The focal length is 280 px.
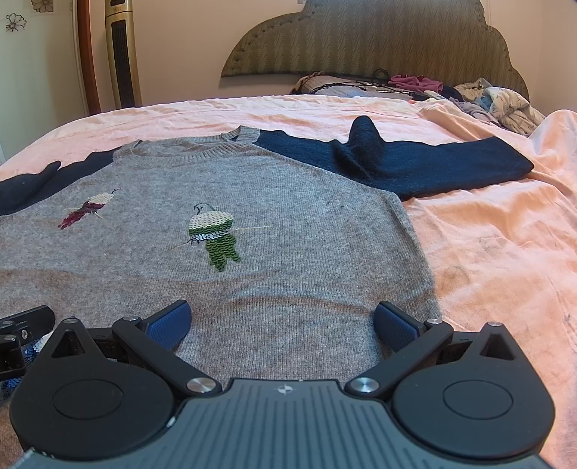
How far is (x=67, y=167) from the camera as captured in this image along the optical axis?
298 millimetres

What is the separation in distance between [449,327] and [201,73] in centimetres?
143.2

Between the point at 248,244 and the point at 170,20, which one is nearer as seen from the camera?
the point at 248,244

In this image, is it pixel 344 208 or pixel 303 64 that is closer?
pixel 344 208

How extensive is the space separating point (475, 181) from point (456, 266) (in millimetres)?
159

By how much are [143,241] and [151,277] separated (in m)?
0.04

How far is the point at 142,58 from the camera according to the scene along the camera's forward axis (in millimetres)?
1041

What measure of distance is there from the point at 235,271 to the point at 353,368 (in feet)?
0.29

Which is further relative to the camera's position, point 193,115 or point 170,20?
point 170,20

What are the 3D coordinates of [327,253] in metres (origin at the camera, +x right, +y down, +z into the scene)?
(0.024, 0.012, 0.174)

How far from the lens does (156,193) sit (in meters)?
0.24

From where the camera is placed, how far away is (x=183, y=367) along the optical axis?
0.203 feet

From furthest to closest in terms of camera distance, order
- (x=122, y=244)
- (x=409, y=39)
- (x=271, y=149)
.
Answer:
(x=409, y=39) > (x=271, y=149) > (x=122, y=244)

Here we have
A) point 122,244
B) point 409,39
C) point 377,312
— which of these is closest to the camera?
point 377,312

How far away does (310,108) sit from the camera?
1.620ft

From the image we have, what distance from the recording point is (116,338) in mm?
72

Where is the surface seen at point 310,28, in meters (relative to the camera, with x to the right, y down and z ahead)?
(0.111, -0.982, 1.056)

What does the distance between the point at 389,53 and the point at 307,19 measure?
18.02 inches

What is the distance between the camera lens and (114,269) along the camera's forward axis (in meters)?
0.16

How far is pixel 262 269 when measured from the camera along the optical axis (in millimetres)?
164

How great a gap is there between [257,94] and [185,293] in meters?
1.34

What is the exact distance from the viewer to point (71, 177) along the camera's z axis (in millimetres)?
274

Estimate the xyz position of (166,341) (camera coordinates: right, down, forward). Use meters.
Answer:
(-0.052, 0.046, 0.105)
